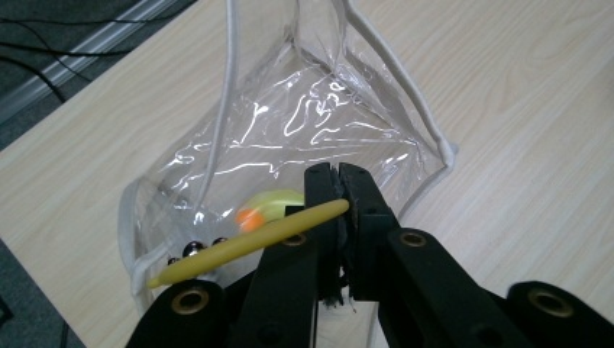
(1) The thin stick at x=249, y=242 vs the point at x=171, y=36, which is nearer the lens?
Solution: thin stick at x=249, y=242
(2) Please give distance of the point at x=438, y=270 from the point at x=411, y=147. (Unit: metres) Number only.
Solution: 0.317
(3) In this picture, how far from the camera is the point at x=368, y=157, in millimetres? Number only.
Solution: 357
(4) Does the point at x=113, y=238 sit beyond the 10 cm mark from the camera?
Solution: Yep
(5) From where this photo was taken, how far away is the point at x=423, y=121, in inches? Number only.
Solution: 6.6
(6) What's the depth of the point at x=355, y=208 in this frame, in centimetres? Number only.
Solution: 8.6
